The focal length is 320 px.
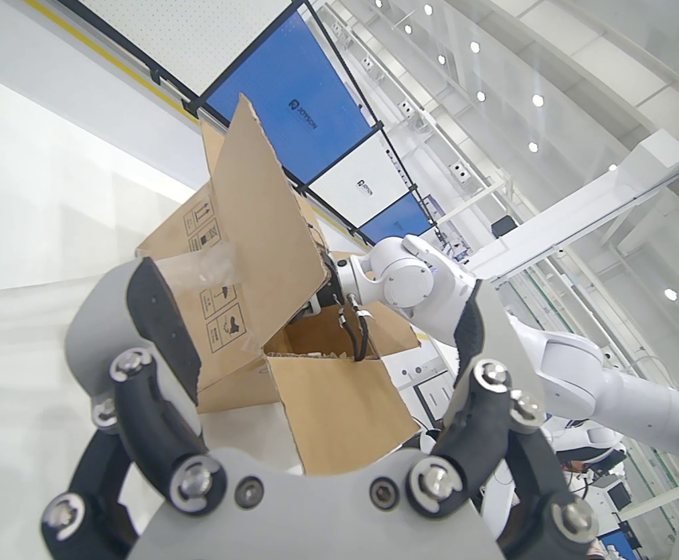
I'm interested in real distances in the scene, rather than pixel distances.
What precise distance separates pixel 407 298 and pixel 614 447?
1856mm

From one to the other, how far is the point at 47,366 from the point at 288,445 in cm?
34.3

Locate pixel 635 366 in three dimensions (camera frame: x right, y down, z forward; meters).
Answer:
(5.588, 1.643, 6.089)

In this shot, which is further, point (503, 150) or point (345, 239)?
point (503, 150)

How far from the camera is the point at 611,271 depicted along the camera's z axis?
636.4cm

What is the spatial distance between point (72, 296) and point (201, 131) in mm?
266

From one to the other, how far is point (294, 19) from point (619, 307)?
746.8cm

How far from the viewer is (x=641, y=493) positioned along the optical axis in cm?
548.8

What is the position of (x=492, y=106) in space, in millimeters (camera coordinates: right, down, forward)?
(3266, -3708, 6795)

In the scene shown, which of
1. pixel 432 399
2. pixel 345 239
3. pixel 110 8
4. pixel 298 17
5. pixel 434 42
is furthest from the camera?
pixel 434 42

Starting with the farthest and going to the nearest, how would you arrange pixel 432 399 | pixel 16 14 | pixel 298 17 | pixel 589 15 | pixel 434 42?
1. pixel 434 42
2. pixel 589 15
3. pixel 432 399
4. pixel 298 17
5. pixel 16 14

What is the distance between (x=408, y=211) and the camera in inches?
187.61

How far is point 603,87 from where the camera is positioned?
5433 mm

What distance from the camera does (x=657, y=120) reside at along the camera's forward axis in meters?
5.14

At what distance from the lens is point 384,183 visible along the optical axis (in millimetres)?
3974

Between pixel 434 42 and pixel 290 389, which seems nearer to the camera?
pixel 290 389

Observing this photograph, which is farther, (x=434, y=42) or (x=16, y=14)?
(x=434, y=42)

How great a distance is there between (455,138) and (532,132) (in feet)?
4.85

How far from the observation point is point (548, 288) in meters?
6.90

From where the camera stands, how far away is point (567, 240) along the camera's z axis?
5.83 meters

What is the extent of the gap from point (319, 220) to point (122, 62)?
2290 mm

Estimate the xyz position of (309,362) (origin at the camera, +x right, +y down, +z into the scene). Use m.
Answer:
(-0.032, 0.088, 0.343)

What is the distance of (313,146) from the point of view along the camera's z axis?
3.06 m
